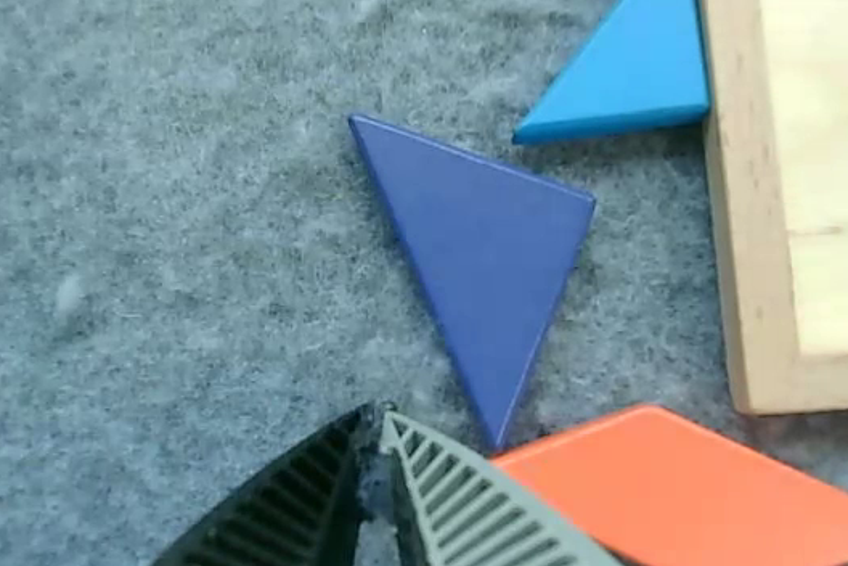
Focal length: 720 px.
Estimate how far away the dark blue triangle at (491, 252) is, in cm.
12.5
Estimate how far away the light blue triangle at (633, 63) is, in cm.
12.6
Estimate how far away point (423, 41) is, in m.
0.140
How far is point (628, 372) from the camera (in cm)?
13.2
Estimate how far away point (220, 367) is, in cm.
13.9
